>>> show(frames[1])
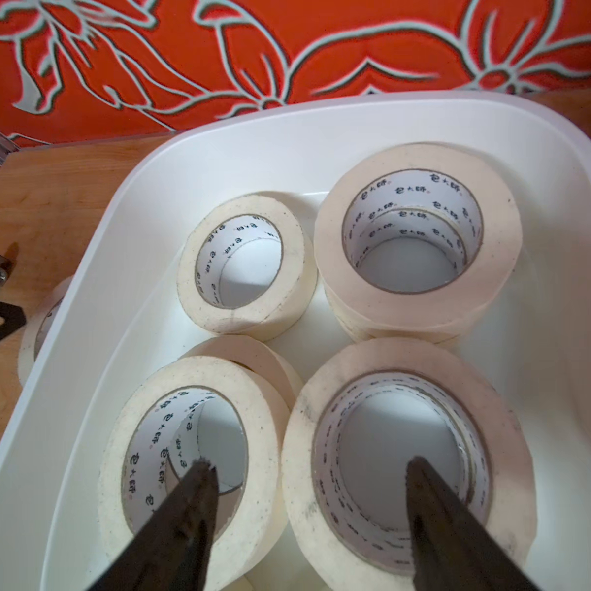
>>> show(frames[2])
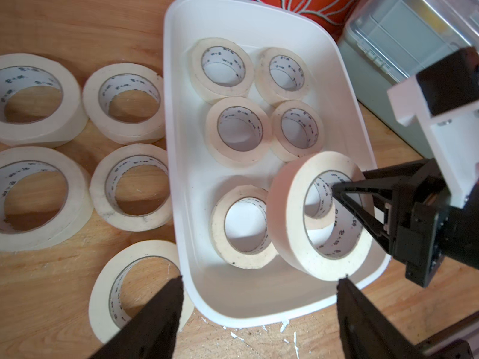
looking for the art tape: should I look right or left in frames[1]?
right
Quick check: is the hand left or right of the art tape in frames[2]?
right
